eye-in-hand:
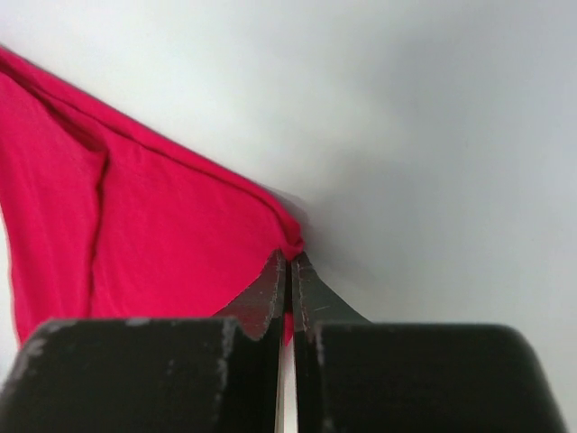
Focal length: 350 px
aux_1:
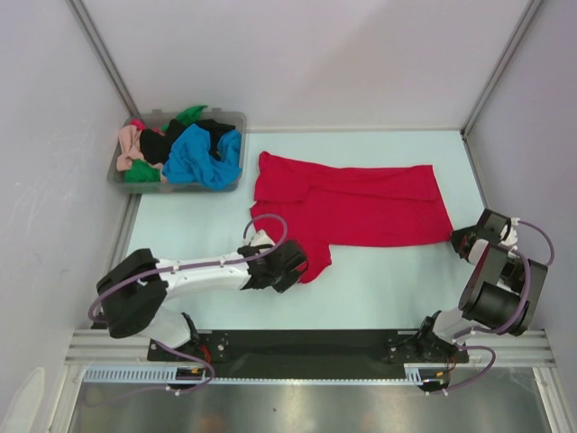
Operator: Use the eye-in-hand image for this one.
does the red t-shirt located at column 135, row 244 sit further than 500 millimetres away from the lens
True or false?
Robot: false
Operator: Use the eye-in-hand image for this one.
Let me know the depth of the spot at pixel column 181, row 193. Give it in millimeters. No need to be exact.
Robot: That's 181 millimetres.
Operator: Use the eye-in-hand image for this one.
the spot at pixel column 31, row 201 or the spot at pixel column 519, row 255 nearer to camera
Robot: The spot at pixel column 519, row 255, by the look of it.
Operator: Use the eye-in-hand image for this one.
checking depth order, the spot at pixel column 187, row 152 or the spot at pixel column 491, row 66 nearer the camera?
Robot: The spot at pixel column 491, row 66 sits closer.
